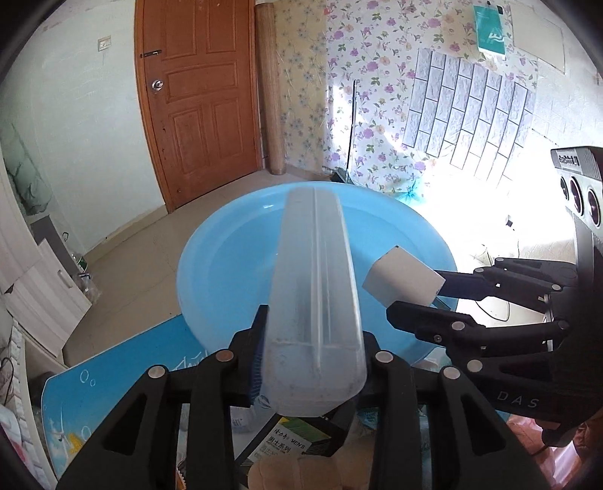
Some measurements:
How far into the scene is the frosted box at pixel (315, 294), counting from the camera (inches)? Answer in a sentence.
The camera is separated from the frosted box at pixel (315, 294) by 3.7 inches.
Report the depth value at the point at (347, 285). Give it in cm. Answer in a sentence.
From where the picture was taken, the point at (347, 285) is about 9.8 centimetres away.
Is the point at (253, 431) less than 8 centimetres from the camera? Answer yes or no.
No
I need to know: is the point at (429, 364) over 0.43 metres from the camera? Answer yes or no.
No
